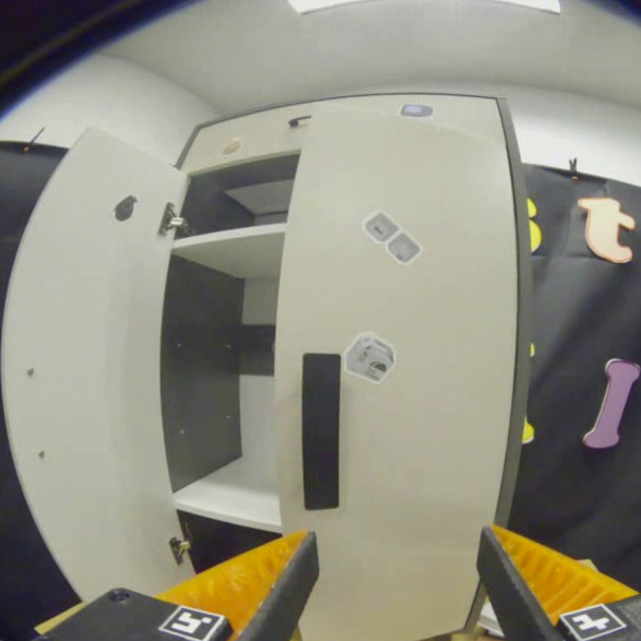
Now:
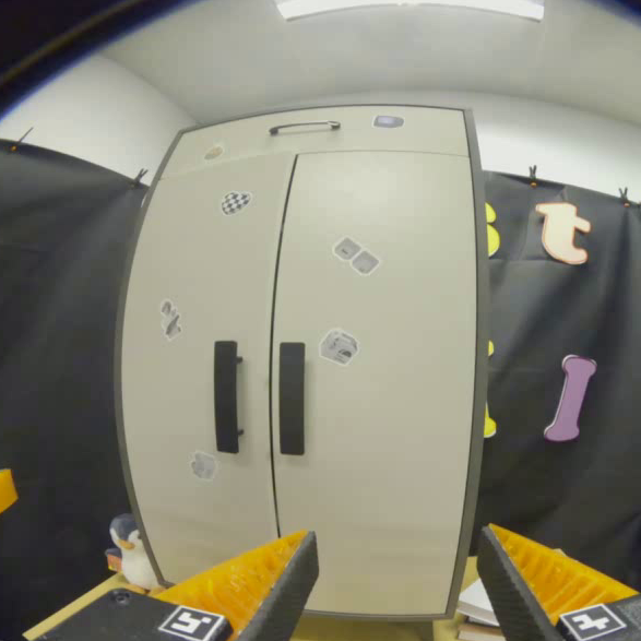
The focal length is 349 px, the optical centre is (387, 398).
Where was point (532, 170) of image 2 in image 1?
[572, 164]
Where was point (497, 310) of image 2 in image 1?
[539, 310]
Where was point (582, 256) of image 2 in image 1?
[627, 254]
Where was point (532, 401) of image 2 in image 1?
[573, 407]
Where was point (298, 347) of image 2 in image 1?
[332, 357]
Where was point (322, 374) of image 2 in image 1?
[349, 381]
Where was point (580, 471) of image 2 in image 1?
[617, 481]
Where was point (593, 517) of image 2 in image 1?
[626, 527]
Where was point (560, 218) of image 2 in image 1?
[604, 214]
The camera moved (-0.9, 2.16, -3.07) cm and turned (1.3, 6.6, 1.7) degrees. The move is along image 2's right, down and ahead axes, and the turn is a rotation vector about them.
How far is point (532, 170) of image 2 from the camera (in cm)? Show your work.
In image 1: (572, 164)
Lens distortion: too large to triangulate
Estimated depth ≈ 86.4 cm
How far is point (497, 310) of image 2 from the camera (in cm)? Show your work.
In image 1: (539, 310)
Lens distortion: too large to triangulate
Estimated depth ≈ 91.6 cm
